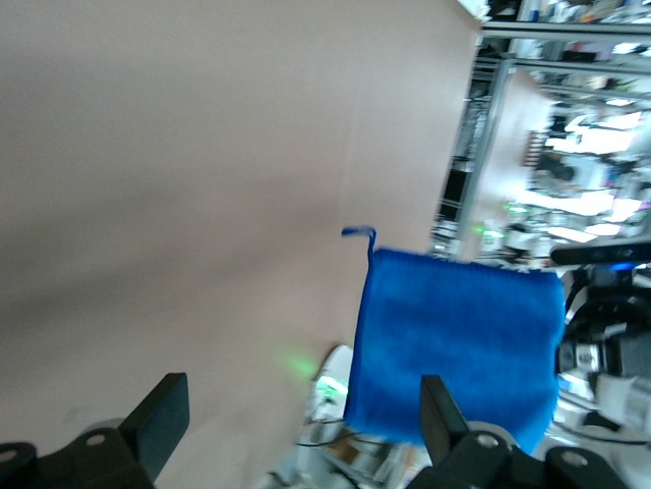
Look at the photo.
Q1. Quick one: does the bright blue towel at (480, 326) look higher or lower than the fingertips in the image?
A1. Higher.

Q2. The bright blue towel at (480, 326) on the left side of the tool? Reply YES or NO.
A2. NO.

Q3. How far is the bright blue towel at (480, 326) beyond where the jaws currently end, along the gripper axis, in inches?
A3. About 3 inches.

